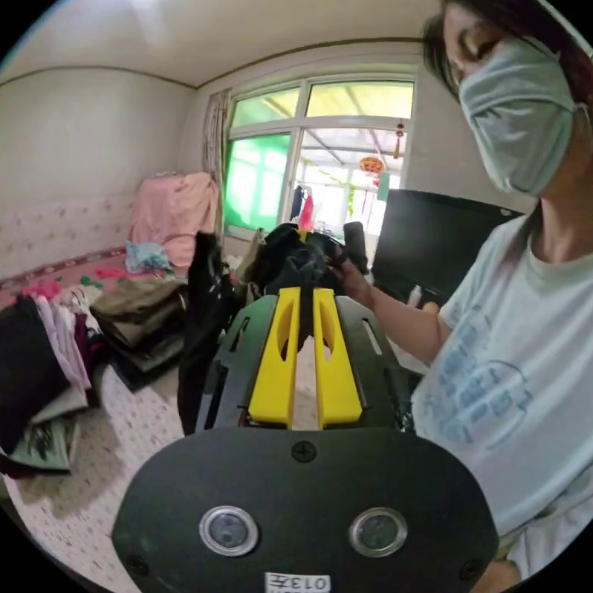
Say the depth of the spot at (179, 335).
646 mm
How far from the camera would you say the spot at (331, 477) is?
41 mm
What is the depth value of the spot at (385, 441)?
47 mm
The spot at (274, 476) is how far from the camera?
42 mm
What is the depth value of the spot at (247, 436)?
51 mm
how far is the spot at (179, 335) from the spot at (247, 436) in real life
715 mm
